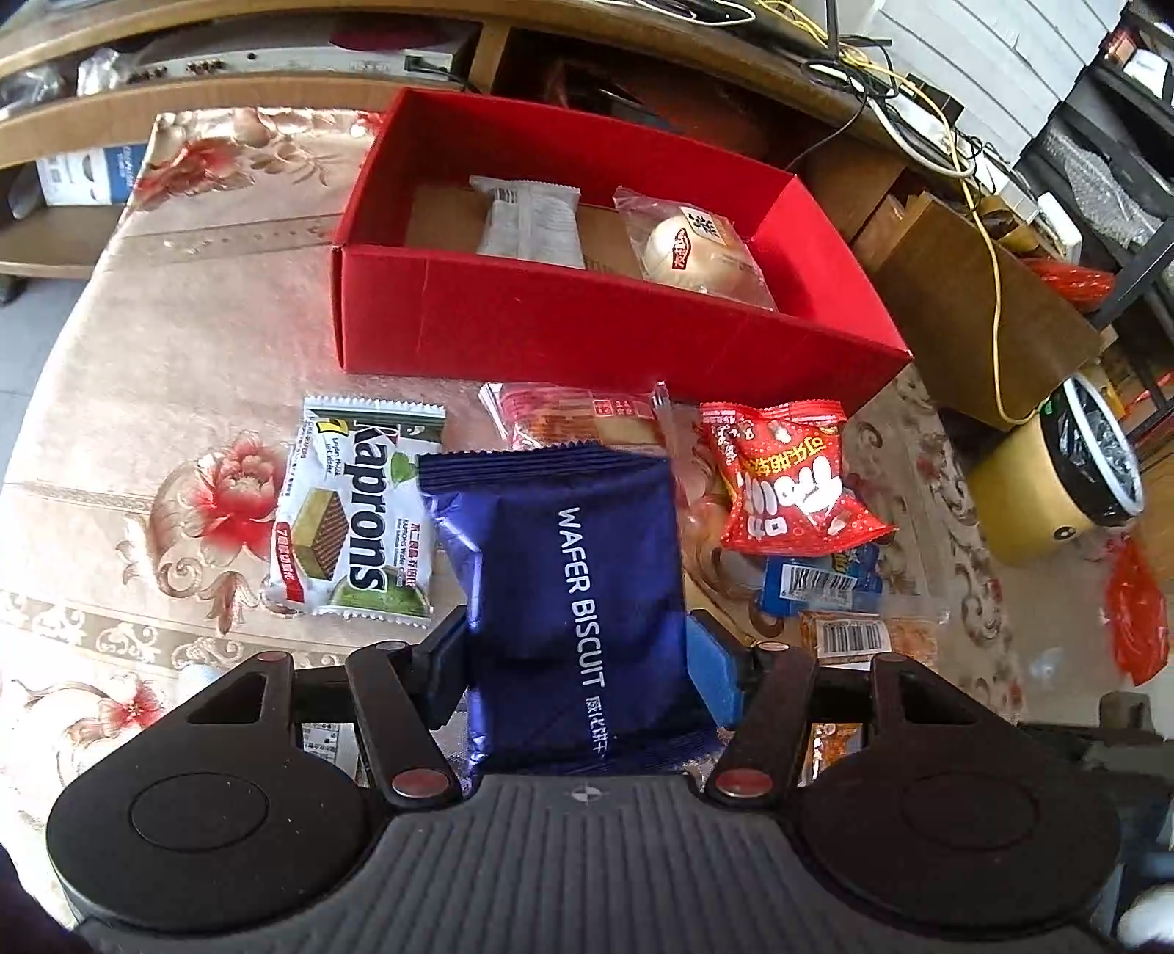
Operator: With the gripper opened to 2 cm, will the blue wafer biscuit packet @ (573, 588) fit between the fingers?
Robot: nope
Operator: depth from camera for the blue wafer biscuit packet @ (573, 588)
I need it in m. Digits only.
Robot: 0.139
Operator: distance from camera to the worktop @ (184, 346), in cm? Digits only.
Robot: 20.3
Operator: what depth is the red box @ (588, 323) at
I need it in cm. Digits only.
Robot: 21.9
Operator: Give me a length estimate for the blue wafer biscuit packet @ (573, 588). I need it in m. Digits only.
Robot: 0.084
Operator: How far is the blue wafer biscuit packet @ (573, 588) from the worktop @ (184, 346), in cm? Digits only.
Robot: 22.0
